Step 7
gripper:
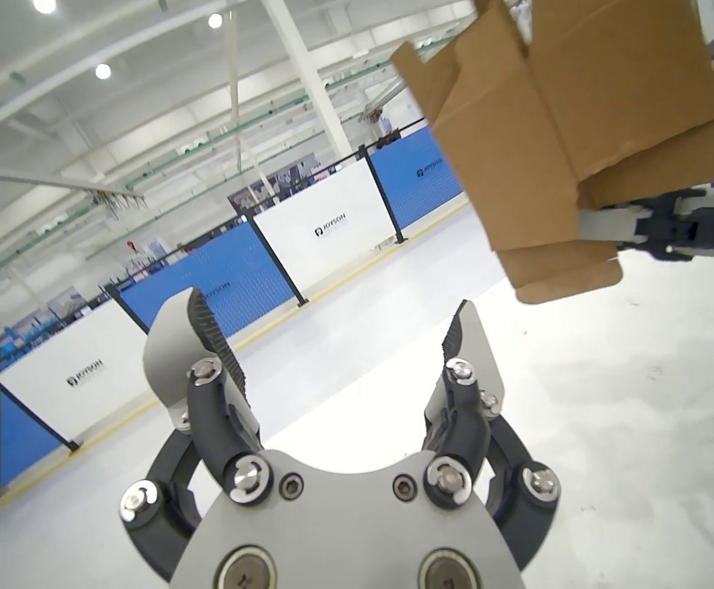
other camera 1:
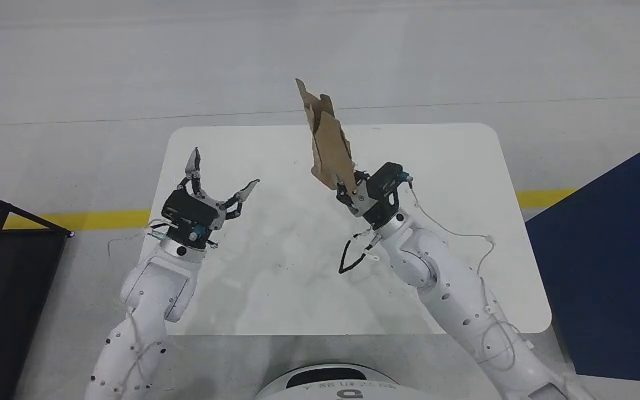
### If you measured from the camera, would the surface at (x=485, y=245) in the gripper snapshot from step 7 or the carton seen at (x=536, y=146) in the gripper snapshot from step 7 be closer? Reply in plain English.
Between the surface at (x=485, y=245) in the gripper snapshot from step 7 and the carton seen at (x=536, y=146) in the gripper snapshot from step 7, the one that comes first in depth is the carton seen at (x=536, y=146) in the gripper snapshot from step 7.

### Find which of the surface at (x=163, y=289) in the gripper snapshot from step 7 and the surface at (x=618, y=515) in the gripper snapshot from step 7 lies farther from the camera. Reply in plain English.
Looking at the surface at (x=163, y=289) in the gripper snapshot from step 7 and the surface at (x=618, y=515) in the gripper snapshot from step 7, the one further back is the surface at (x=163, y=289) in the gripper snapshot from step 7.

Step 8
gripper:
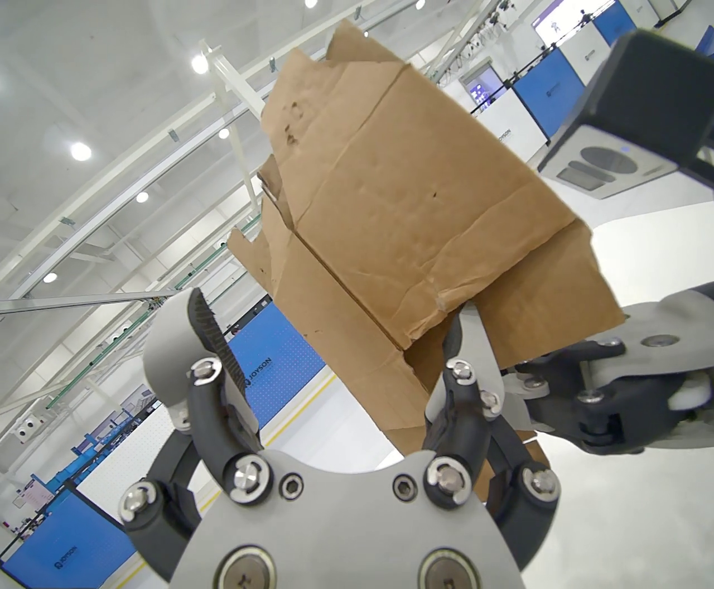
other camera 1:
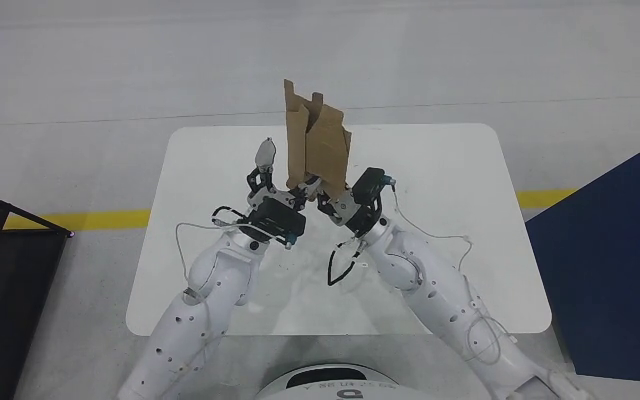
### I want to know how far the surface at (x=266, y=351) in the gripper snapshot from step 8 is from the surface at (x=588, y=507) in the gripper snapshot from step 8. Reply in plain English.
The 3D distance between the surface at (x=266, y=351) in the gripper snapshot from step 8 and the surface at (x=588, y=507) in the gripper snapshot from step 8 comes to 2.82 meters.

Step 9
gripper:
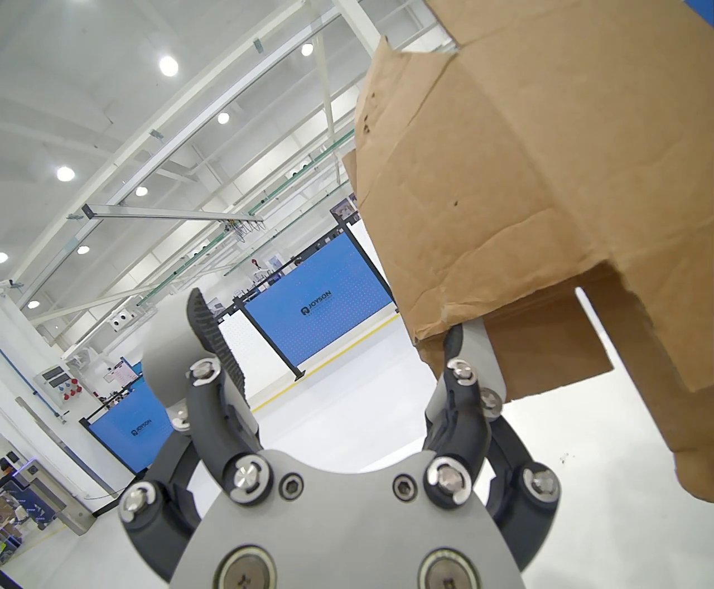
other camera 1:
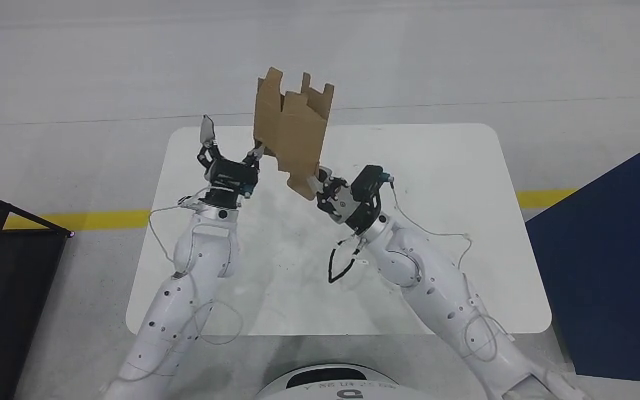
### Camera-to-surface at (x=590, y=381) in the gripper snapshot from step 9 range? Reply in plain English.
The camera sees the surface at (x=590, y=381) in the gripper snapshot from step 9 at a depth of 0.33 meters.

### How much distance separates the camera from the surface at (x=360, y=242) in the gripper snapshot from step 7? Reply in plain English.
The surface at (x=360, y=242) in the gripper snapshot from step 7 lies at roughly 3.10 meters from the camera.

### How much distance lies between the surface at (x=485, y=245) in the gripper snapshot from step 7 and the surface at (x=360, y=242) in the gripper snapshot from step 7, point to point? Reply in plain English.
Measured point to point, the surface at (x=485, y=245) in the gripper snapshot from step 7 and the surface at (x=360, y=242) in the gripper snapshot from step 7 are 1.34 meters apart.

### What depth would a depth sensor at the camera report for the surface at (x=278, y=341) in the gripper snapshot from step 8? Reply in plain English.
The image puts the surface at (x=278, y=341) in the gripper snapshot from step 8 at a depth of 2.86 meters.

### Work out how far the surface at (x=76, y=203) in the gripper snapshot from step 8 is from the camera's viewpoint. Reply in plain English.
Along the camera's viewing axis, the surface at (x=76, y=203) in the gripper snapshot from step 8 is 3.31 meters out.

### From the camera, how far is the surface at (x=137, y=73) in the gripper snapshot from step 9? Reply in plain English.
The image puts the surface at (x=137, y=73) in the gripper snapshot from step 9 at a depth of 3.21 meters.

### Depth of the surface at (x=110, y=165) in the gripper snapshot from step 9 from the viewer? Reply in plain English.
Seen from the camera, the surface at (x=110, y=165) in the gripper snapshot from step 9 lies at a depth of 3.50 meters.

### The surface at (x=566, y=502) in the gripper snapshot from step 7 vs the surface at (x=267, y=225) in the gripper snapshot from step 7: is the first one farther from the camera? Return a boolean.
false

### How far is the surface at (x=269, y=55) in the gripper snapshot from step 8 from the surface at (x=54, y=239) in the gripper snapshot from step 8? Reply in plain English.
The actual distance between the surface at (x=269, y=55) in the gripper snapshot from step 8 and the surface at (x=54, y=239) in the gripper snapshot from step 8 is close to 4.04 meters.

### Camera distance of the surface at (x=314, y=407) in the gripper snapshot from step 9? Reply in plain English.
The surface at (x=314, y=407) in the gripper snapshot from step 9 has a depth from the camera of 2.20 meters.

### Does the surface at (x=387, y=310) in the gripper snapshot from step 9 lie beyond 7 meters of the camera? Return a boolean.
false

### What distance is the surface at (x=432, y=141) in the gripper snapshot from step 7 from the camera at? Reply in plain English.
From the look of it, the surface at (x=432, y=141) in the gripper snapshot from step 7 is 3.09 meters from the camera.

